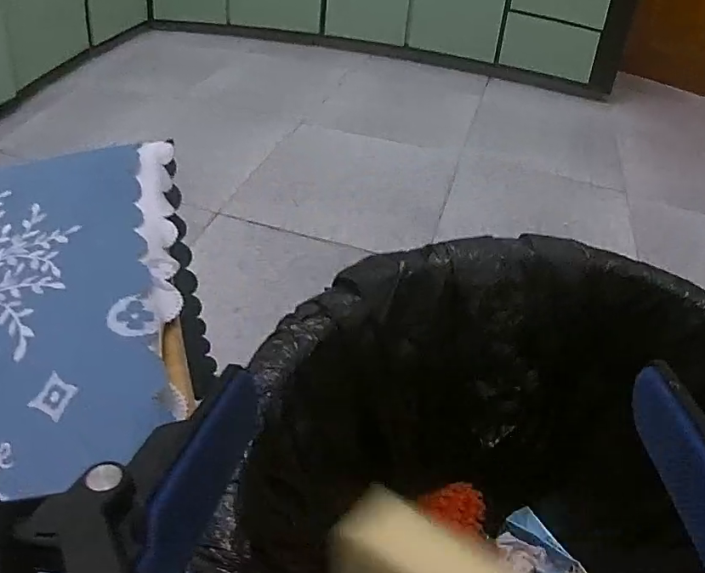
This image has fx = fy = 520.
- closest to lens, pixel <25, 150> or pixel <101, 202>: pixel <101, 202>
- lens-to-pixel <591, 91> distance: 68.2 inches
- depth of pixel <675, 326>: 11.1 inches
